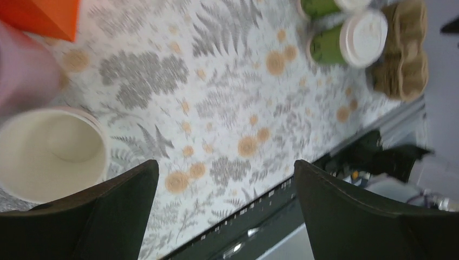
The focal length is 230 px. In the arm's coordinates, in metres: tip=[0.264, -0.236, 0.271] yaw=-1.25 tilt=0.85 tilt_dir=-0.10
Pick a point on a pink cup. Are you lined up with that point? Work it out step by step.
Pink cup: pixel (31, 74)
Spot straight below the gripper: (162, 127)
Gap right in the picture ≈ -0.137 m
Gap up in the picture ≈ 0.066 m
Picture right, in the arm's axes = (cos(yaw), sin(yaw)) = (cos(-1.25), sin(-1.25)) = (0.315, -0.949)
Picture up, in the arm's axes = (-sin(yaw), cos(yaw)) = (0.949, 0.315)
Move = gap right × picture right + gap up × picture up = -0.137 × (0.315, -0.949) + 0.066 × (0.949, 0.315) = (0.019, 0.151) m
Target = tip + move = (0.264, -0.236) + (0.019, 0.151) = (0.283, -0.085) m
Length of the move = √(0.019² + 0.151²) = 0.152 m
Lined up (within 0.02 m)? 0.152 ≥ 0.02, so no
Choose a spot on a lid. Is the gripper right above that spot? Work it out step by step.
Lid: pixel (364, 31)
Spot straight below the gripper: (162, 127)
Gap right in the picture ≈ 0.305 m
Gap up in the picture ≈ 0.156 m
Picture right, in the arm's axes = (cos(yaw), sin(yaw)) = (cos(-1.25), sin(-1.25)) = (0.315, -0.949)
Picture up, in the arm's axes = (-sin(yaw), cos(yaw)) = (0.949, 0.315)
Move = gap right × picture right + gap up × picture up = 0.305 × (0.315, -0.949) + 0.156 × (0.949, 0.315) = (0.244, -0.240) m
Target = tip + move = (0.264, -0.236) + (0.244, -0.240) = (0.508, -0.476) m
Length of the move = √(0.244² + (-0.240)²) = 0.342 m
Lined up (within 0.02 m)? 0.342 ≥ 0.02, so no
